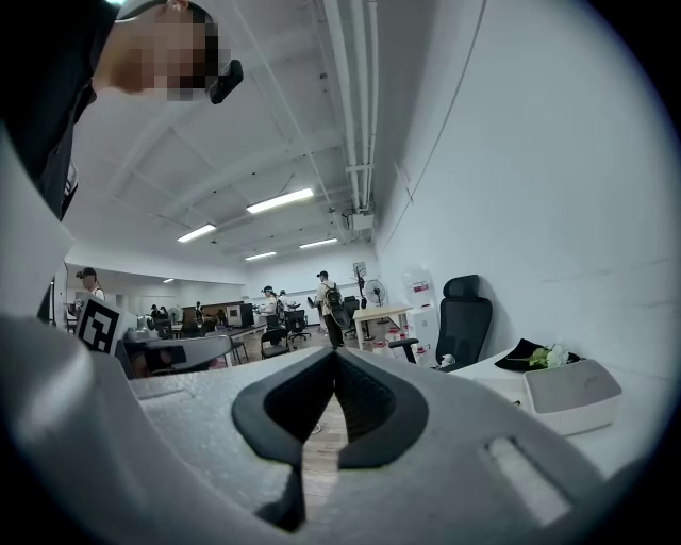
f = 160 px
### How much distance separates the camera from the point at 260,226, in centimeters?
408.5cm.

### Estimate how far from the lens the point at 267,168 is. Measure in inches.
98.2in.

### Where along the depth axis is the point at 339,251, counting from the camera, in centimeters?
485.6cm.

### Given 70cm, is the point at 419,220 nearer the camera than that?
No.

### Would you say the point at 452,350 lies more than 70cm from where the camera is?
Yes.

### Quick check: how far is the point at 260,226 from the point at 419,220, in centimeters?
393.1cm.

